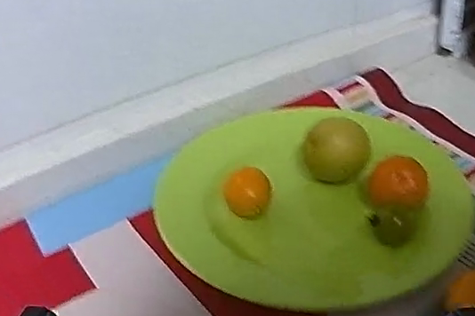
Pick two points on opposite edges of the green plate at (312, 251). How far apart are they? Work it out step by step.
True span ≈ 21.8 cm
Edges: (154, 209), (473, 209)
Span in pixels = 473 − 154 = 319 px
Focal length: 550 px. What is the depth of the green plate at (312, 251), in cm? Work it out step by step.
Distance from the camera = focal length × true span ÷ span in pixels = 550 × 21.8 ÷ 319 = 37.6 cm
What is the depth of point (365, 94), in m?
0.499
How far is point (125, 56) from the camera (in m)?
0.393
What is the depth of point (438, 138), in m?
0.457
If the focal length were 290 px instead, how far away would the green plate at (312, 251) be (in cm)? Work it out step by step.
Distance from the camera = focal length × true span ÷ span in pixels = 290 × 21.8 ÷ 319 = 19.8 cm
